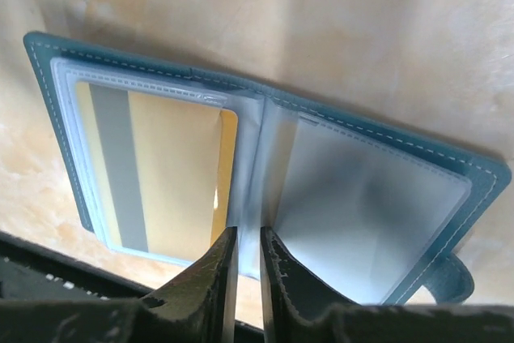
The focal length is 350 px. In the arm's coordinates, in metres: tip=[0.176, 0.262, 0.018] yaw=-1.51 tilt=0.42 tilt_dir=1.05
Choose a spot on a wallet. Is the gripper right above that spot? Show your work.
Wallet: pixel (201, 152)
Where the gripper would land: (249, 232)
Error right in the picture ≈ -0.015 m
Error up in the picture ≈ 0.040 m
Picture right, in the arm's axes = (cos(yaw), sin(yaw)) = (cos(-1.51), sin(-1.51)) = (0.061, -0.998)
Picture up, in the arm's axes = (-sin(yaw), cos(yaw)) = (0.998, 0.061)
Move = error right * picture right + error up * picture up = -0.015 * (0.061, -0.998) + 0.040 * (0.998, 0.061) = (0.039, 0.017) m
Goal = tip + move = (0.176, 0.262) + (0.039, 0.017) = (0.215, 0.279) m
Length of the move = sqrt(0.039^2 + 0.017^2) = 0.043 m
Lined up (within 0.02 m)? 0.043 >= 0.02, so no
